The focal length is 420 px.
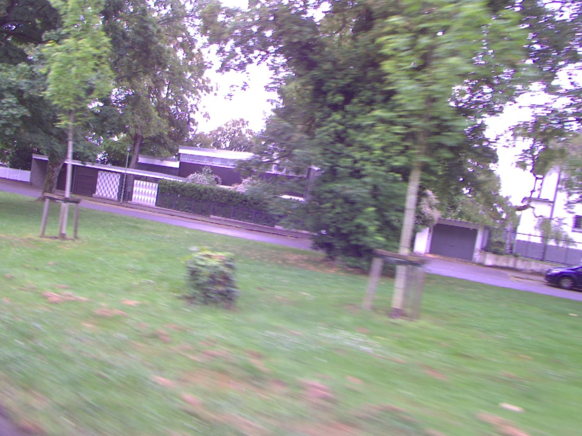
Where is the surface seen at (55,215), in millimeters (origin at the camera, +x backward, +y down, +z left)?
(-17222, -111, 9959)

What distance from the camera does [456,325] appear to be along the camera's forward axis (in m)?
6.66

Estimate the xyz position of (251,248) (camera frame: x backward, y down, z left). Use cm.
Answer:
(-1531, 108, 145)

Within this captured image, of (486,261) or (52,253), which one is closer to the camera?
(52,253)

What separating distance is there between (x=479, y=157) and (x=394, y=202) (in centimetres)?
358

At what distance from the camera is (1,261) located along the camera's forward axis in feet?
22.7

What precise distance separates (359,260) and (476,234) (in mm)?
19267

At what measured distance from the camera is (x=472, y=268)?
2303 cm

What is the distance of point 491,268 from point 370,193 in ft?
54.2

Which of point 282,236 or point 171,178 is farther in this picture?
point 171,178

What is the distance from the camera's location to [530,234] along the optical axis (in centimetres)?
2990

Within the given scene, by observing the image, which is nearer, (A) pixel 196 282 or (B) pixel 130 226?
(A) pixel 196 282

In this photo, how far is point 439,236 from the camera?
28.9 meters

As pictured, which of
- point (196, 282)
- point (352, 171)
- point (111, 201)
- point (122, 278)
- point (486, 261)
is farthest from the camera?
point (111, 201)

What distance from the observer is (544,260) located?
24303 mm

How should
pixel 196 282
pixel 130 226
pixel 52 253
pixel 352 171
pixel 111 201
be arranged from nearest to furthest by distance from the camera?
pixel 196 282, pixel 52 253, pixel 352 171, pixel 130 226, pixel 111 201

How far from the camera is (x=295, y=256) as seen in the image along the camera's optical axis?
47.0 ft

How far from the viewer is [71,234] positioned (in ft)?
36.7

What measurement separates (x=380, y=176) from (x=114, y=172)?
4277 centimetres

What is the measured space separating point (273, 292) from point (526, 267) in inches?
867

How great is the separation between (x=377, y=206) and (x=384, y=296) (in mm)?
4125

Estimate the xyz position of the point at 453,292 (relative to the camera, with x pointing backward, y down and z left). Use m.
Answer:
(-10.63, 1.81, -4.08)

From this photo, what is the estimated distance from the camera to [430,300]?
869 centimetres
